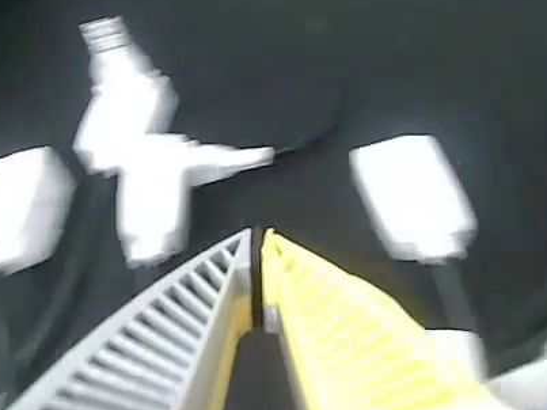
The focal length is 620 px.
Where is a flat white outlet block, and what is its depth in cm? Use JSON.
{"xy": [413, 194], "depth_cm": 24.7}
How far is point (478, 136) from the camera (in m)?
0.29
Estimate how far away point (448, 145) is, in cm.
28.8
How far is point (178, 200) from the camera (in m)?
0.26
